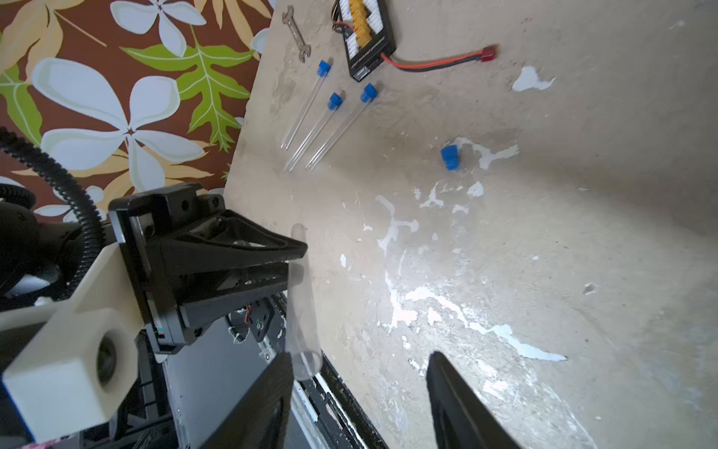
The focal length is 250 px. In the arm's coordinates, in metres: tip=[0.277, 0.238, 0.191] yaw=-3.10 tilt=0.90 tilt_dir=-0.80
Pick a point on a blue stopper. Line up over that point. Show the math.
Blue stopper: pixel (450, 152)
Where the gripper would land: (486, 310)
Offset right in the image ≈ -0.018 m
Offset up in the image ≈ 0.142 m
Image right, in the arm's axes = (cos(yaw), sin(yaw)) = (cos(-3.10), sin(-3.10)) = (-0.999, -0.042)
Image up, in the arm's axes = (-sin(yaw), cos(yaw)) = (0.042, -0.999)
Move = offset right × image right + offset up × image up = -0.018 × (-0.999, -0.042) + 0.142 × (0.042, -0.999) = (0.024, -0.141) m
Goal = tip + move = (0.277, 0.238) + (0.024, -0.141) = (0.301, 0.097) m
Distance to move = √(0.024² + (-0.141)²) = 0.143 m
Lined up already (within 0.02 m)? 0.143 ≥ 0.02, so no
